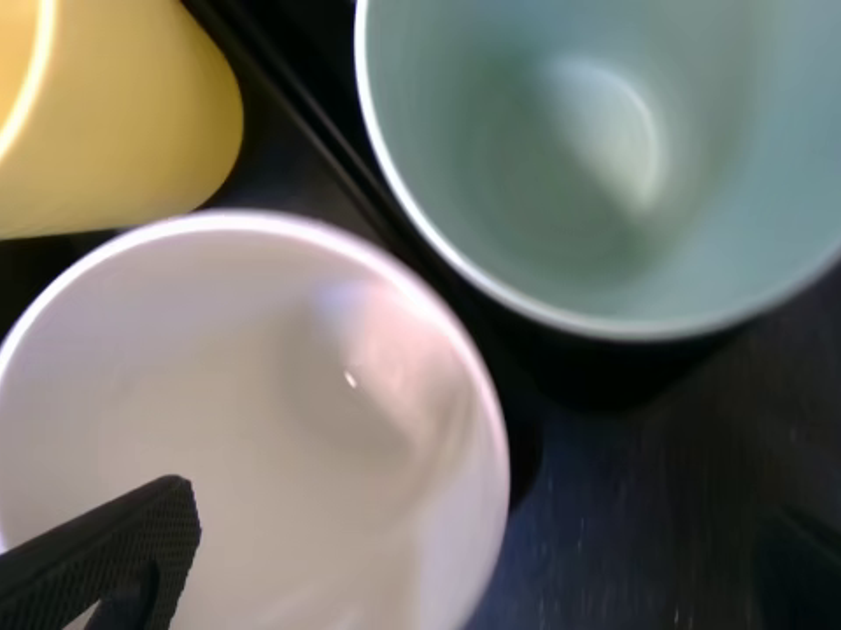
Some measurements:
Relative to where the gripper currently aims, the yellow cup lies 6 cm to the left and 6 cm up.
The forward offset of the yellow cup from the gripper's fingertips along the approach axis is 2 cm.
